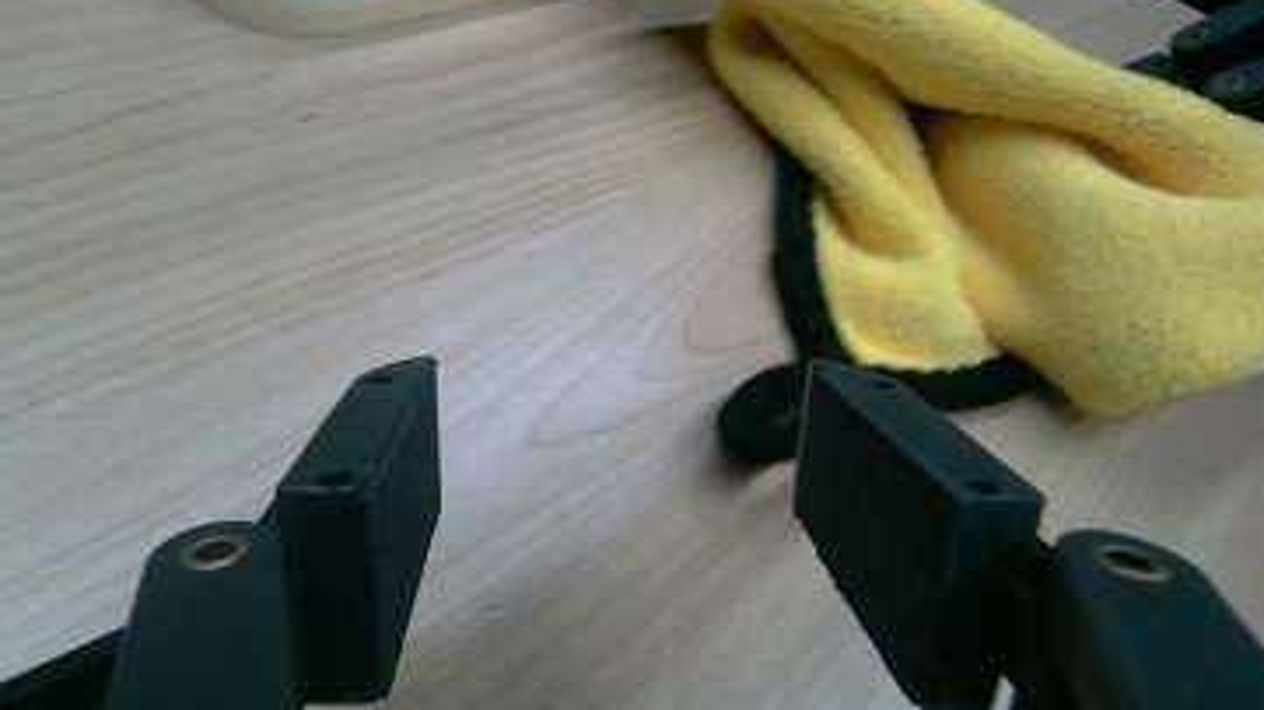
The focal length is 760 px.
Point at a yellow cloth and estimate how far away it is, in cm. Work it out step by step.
Pixel: (1055, 208)
Endpoints: (925, 368), (1000, 12)
Size in the image = √((1000 − 925)² + (368 − 12)²) = 364 px
Real size ≈ 9.4 cm
Depth = focal length × real size ÷ size in the image = 760 × 9.4 ÷ 364 = 19.6 cm
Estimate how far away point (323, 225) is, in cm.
17.1
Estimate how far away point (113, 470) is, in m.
0.127
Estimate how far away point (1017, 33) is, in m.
0.189
